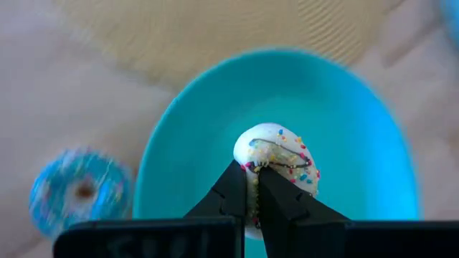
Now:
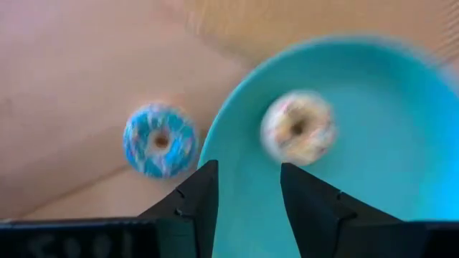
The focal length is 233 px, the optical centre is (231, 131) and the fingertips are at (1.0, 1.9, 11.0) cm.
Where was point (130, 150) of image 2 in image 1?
[40, 214]
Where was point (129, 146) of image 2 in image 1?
[38, 209]
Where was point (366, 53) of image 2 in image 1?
[283, 62]
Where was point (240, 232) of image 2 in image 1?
out of view
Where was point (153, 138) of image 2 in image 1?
[73, 190]
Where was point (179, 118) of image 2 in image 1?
[103, 160]
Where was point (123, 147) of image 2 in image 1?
[30, 213]
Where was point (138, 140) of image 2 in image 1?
[50, 197]
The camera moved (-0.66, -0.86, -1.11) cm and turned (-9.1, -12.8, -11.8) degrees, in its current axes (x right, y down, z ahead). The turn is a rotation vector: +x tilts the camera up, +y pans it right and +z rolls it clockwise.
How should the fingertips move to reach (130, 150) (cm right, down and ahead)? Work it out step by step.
In image 1: (40, 214)
Lens distortion: small
Without the rotation = (40, 214) rotated by (9.1, 12.8, 11.8) degrees = (111, 137)
Parallax in x = 111 - 130 = -19 px
Pixels from centre = 111 - 231 = -120 px
Depth = (focal length * move right - pixels from centre * move ahead) / parallax = (233 * (-0.66) - (-120) * (-1.11)) / (-19) = (-153.78 - 133.2) / (-19) = -286.98 / (-19) = 15.1 cm
Right of the camera = (x - centre x) * depth / focal length = (130 - 231) * 15.1 / 233 = -6.5 cm
Down from the camera = (y - centre y) * depth / focal length = (150 - 131) * 15.1 / 233 = 1.2 cm
From the fingertips = (right, down, depth) - fingertips = (-6.5, 1.2, 15.1) - (1.0, 1.9, 11.0) = (-7.5, -0.7, 4.1) cm
Would closing now pinch that exact spot? no
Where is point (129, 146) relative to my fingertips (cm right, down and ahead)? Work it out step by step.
In image 1: (38, 209)
Lens distortion: small
Without the rotation = (38, 209) rotated by (9.1, 12.8, 11.8) degrees = (110, 133)
Parallax in x = 110 - 129 = -19 px
Pixels from centre = 110 - 231 = -121 px
Depth = (focal length * move right - pixels from centre * move ahead) / parallax = (233 * (-0.66) - (-121) * (-1.11)) / (-19) = (-153.78 - 134.31) / (-19) = -288.09 / (-19) = 15.2 cm
Right of the camera = (x - centre x) * depth / focal length = (129 - 231) * 15.2 / 233 = -6.7 cm
Down from the camera = (y - centre y) * depth / focal length = (146 - 131) * 15.2 / 233 = 1.0 cm
From the fingertips = (right, down, depth) - fingertips = (-6.7, 1.0, 15.2) - (1.0, 1.9, 11.0) = (-7.7, -0.9, 4.2) cm
Would closing now pinch that exact spot? no
